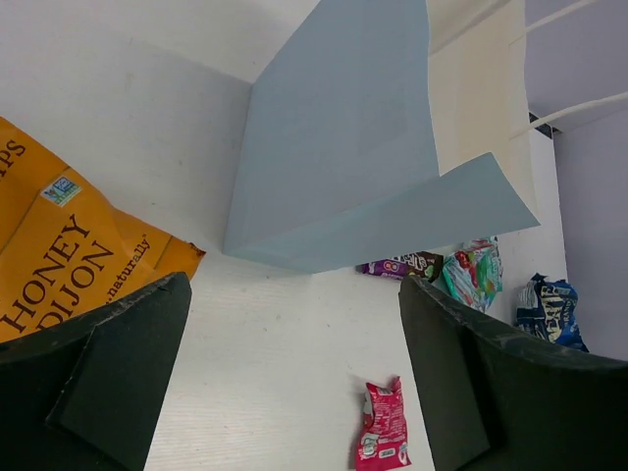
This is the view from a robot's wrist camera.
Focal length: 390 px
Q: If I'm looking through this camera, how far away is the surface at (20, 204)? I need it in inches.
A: 10.9 inches
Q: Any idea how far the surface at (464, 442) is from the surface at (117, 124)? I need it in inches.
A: 15.1 inches
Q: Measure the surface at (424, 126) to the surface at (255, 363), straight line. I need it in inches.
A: 11.7 inches
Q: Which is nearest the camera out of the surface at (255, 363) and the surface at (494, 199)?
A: The surface at (494, 199)
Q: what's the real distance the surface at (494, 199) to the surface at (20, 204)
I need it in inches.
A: 12.5 inches
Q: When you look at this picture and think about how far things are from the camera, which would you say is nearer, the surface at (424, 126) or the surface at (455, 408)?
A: The surface at (455, 408)
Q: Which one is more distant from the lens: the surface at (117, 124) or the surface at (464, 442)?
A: The surface at (117, 124)
